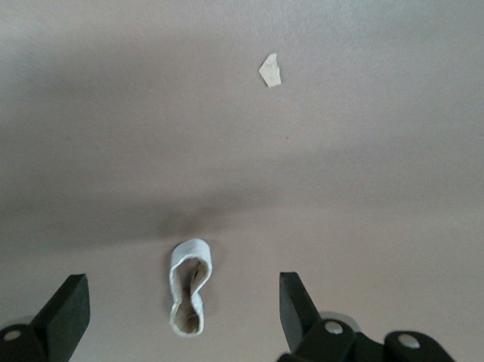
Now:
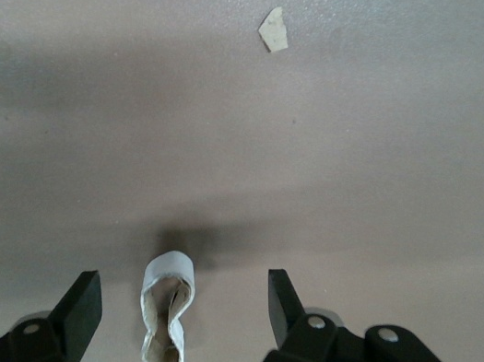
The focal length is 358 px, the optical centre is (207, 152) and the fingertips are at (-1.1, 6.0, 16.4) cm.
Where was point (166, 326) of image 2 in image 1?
[189, 298]
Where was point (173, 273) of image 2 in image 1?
[194, 256]
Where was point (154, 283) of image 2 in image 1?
[179, 263]
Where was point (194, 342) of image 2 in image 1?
[211, 310]
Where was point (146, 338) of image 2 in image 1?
[173, 306]
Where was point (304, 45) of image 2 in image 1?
[294, 81]
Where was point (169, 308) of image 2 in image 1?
[191, 283]
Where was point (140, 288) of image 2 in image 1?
[169, 267]
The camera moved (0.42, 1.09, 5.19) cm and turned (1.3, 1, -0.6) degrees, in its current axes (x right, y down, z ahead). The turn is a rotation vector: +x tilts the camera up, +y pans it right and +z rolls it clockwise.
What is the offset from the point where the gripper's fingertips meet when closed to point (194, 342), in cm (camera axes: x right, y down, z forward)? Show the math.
Same point in image 1: (211, 310)
Lens distortion: small
With the camera's turn undone = (211, 310) rotated by (-1.3, -1, 0.6) degrees = (203, 320)
Disparity in y = 320 - 342 = -22 px
Pixels from centre = 320 - 152 = 168 px
Depth = (focal length * move down - pixels from centre * move ahead) / disparity = (358 * 1.09 - 168 * 5.19) / (-22) = (390.22 - 871.92) / (-22) = -481.7 / (-22) = 21.9 cm
Right of the camera = (x - centre x) * depth / focal length = (194 - 207) * 21.9 / 358 = -0.8 cm
Down from the camera = (y - centre y) * depth / focal length = (342 - 152) * 21.9 / 358 = 11.6 cm
From the fingertips = (right, down, depth) - fingertips = (-0.8, 11.6, 21.9) - (-1.1, 6.0, 16.4) = (0.3, 5.6, 5.5) cm
Between the fingers? no
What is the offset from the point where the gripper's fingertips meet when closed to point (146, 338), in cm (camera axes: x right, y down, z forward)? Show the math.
Same point in image 1: (173, 306)
Lens distortion: small, but the parallax is too slight for a reliable depth
Depth ~ 19.4 cm
Right of the camera ~ -3.4 cm
Down from the camera ~ 10.2 cm
From the fingertips = (right, down, depth) - fingertips = (-3.4, 10.2, 19.4) - (-1.1, 6.0, 16.4) = (-2.3, 4.2, 3.0) cm
Between the fingers? no
